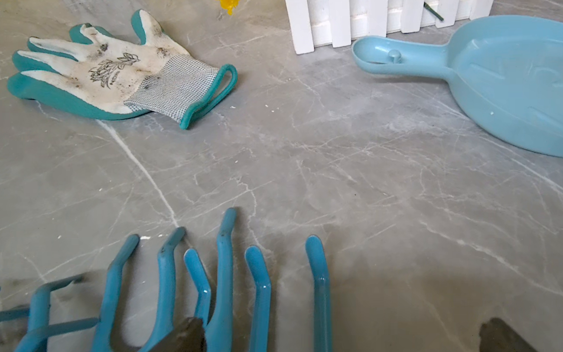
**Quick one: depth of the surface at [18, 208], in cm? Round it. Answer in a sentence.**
In this image, the depth of the surface at [18, 208] is roughly 24 centimeters.

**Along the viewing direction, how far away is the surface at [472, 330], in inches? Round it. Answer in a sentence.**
The distance between the lens and the surface at [472, 330] is 5 inches.

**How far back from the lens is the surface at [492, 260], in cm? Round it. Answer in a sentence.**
The camera is separated from the surface at [492, 260] by 15 centimeters.

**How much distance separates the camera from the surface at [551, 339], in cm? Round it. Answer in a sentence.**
The distance from the camera to the surface at [551, 339] is 12 centimeters.

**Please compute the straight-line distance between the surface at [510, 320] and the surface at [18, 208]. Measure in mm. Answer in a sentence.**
The distance of the surface at [510, 320] from the surface at [18, 208] is about 316 millimeters.

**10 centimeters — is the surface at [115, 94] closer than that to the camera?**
no

